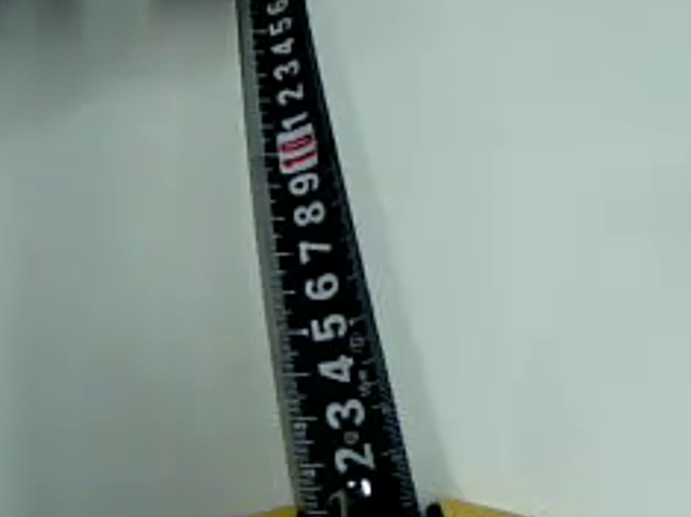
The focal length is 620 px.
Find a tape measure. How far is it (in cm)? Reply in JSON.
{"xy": [348, 456], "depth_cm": 11.9}
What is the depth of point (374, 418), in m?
0.123
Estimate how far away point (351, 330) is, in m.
0.134
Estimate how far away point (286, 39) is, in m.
0.183
